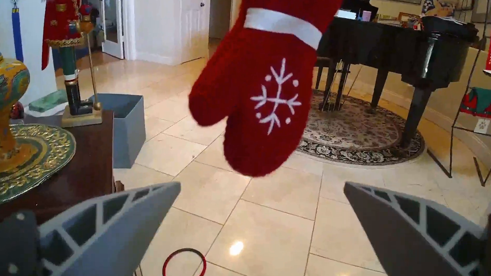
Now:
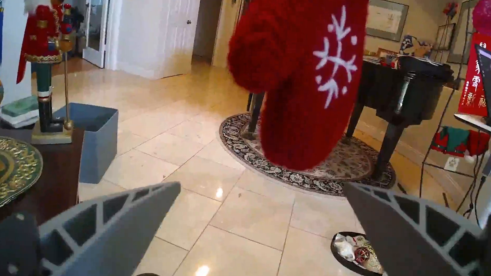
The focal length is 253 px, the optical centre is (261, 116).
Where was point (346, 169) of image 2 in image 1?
[373, 139]
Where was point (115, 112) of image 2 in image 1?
[140, 98]
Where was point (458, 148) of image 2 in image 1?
[488, 110]
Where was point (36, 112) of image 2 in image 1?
[64, 103]
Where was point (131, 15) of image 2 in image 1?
[144, 4]
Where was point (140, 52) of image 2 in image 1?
[158, 40]
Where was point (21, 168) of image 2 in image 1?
[54, 150]
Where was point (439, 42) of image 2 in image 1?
[462, 2]
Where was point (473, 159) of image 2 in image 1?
out of view
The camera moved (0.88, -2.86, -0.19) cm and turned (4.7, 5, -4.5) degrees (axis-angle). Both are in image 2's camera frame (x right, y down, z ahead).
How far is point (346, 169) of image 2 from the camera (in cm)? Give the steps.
Match in image 1: (373, 139)
Lens distortion: small
Without the rotation = (373, 139) rotated by (-4.7, -5, 4.5) degrees = (346, 167)
Disparity in y = 167 − 169 = -2 px, too small to triangulate
Estimated depth ≈ 223.9 cm
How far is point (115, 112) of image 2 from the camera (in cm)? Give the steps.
Match in image 1: (140, 98)
Lens distortion: too large to triangulate
Estimated depth ≈ 154.2 cm
